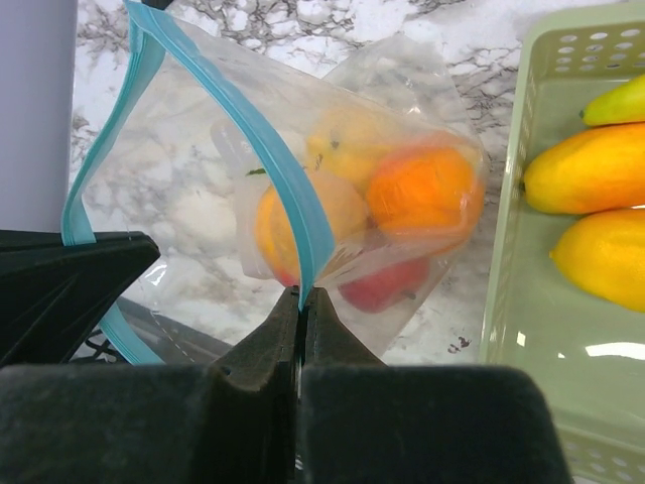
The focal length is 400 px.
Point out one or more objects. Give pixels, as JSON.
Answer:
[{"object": "basket", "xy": [507, 252]}]

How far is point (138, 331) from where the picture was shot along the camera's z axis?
1.778 feet

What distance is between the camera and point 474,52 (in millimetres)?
317

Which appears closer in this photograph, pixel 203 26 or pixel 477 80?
pixel 477 80

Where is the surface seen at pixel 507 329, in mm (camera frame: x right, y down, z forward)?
(148, 69, 320)

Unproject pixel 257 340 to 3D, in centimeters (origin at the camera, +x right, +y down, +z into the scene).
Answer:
(-1.6, 2.2, 9.2)

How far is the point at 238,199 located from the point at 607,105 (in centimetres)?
33.4

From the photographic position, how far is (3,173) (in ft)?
1.834

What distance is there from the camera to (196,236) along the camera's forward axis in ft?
1.557

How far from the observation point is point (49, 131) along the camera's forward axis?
598mm

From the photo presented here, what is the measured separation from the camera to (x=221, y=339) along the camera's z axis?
47.1 centimetres

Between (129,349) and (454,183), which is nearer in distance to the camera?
(129,349)

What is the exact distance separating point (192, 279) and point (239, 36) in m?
0.282

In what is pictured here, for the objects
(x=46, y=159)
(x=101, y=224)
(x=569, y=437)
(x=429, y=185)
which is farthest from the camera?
(x=46, y=159)

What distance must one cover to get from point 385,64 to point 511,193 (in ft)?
0.591

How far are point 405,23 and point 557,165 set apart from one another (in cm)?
18.7

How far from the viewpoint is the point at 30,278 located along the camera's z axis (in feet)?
0.508

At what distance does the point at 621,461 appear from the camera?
275 millimetres
